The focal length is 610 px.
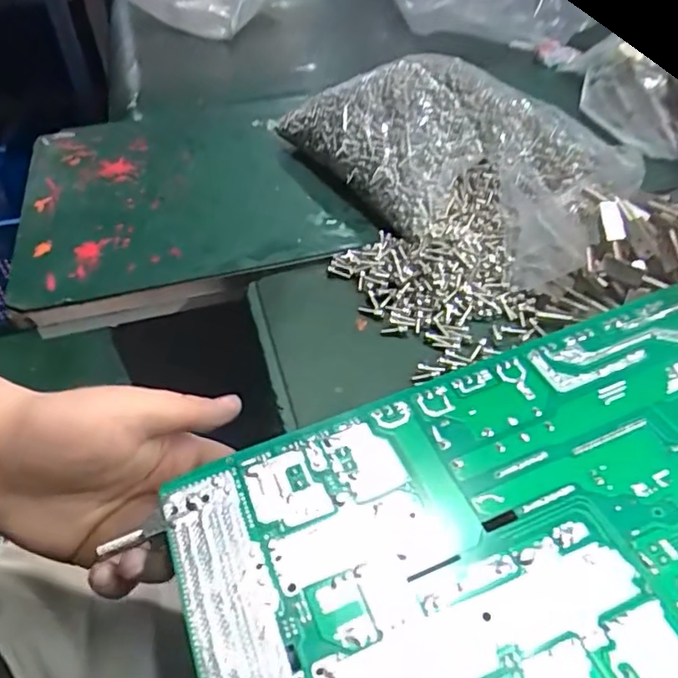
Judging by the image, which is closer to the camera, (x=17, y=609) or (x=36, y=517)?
(x=36, y=517)

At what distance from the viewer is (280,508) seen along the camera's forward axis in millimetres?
279

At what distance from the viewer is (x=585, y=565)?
0.802ft

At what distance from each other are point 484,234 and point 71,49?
142.7 cm

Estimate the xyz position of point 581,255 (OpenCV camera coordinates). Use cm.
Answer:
(15.7, -5.4, 39.4)

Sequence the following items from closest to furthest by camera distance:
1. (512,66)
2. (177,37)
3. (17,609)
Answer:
(17,609) → (512,66) → (177,37)

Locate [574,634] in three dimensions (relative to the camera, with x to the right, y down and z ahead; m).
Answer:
(0.088, 0.110, 0.227)

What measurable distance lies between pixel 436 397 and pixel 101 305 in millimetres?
270

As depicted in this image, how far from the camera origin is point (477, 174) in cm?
47.1

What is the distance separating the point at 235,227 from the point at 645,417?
34.7 cm

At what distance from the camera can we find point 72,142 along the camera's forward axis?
607mm

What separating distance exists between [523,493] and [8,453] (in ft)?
0.775

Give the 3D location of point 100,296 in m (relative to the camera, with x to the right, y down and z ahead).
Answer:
(-0.174, -0.031, 0.444)

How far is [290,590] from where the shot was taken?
25.2 centimetres

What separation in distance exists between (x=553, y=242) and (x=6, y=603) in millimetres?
419

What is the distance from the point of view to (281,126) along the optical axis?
56.7 cm

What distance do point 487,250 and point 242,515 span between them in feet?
0.823

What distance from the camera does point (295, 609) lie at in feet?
0.809

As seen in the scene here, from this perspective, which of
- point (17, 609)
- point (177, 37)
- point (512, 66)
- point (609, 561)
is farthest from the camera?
point (177, 37)

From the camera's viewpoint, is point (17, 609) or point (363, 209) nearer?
point (17, 609)

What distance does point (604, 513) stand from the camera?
10.17 inches

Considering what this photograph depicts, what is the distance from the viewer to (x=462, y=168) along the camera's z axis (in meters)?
0.471

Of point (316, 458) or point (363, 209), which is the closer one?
point (316, 458)
